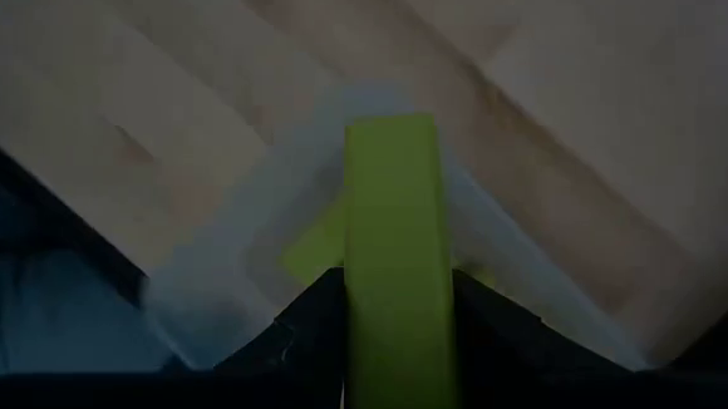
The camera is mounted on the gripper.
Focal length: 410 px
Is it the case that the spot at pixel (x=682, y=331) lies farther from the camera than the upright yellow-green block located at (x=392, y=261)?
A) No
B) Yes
B)
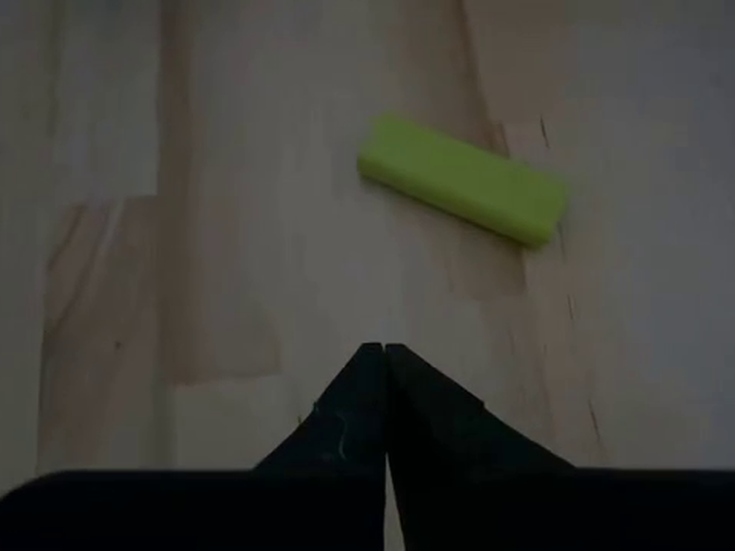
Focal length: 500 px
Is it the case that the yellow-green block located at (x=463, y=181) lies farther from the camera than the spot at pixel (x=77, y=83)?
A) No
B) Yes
A)
